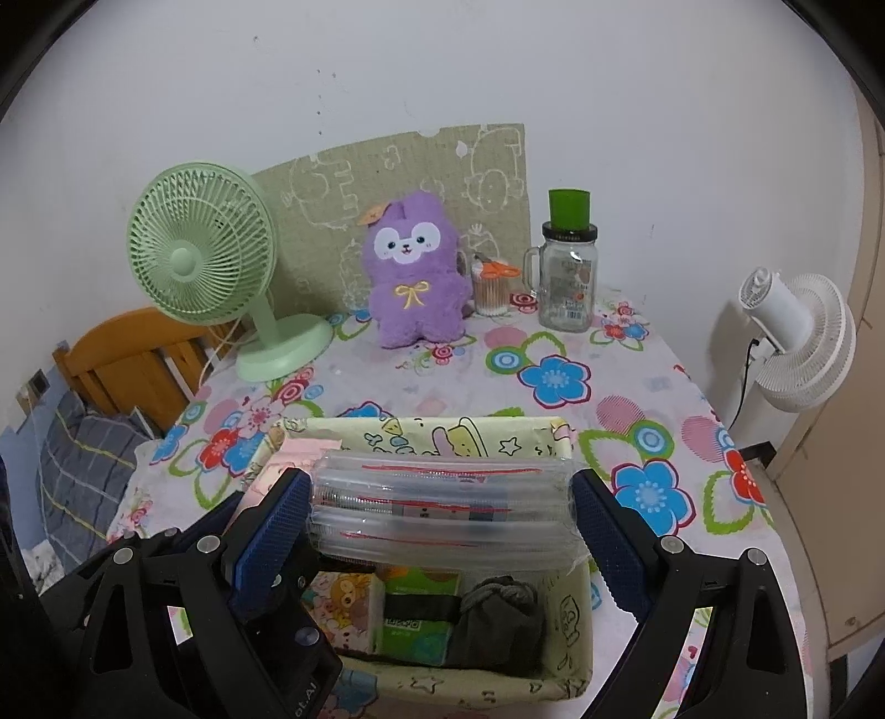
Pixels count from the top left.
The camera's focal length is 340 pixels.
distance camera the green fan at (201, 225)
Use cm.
27.2 centimetres
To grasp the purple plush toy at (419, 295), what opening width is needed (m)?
0.119 metres
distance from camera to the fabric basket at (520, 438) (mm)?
197 millimetres
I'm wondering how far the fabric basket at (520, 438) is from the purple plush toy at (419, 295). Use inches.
10.8 inches
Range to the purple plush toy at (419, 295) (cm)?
42.2 centimetres
